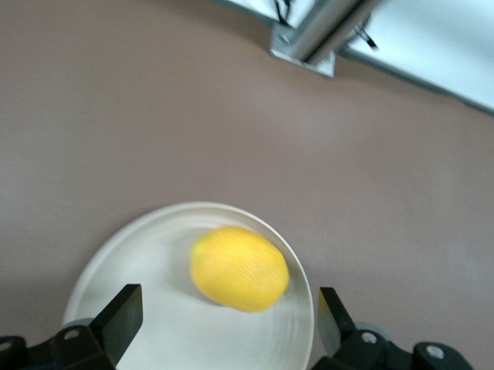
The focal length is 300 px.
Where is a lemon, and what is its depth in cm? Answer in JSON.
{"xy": [239, 270], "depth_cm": 20.8}
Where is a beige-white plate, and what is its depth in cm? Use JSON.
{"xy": [193, 333], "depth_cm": 24.4}
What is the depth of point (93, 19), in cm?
27.1
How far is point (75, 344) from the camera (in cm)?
9.9
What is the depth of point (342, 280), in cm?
31.2
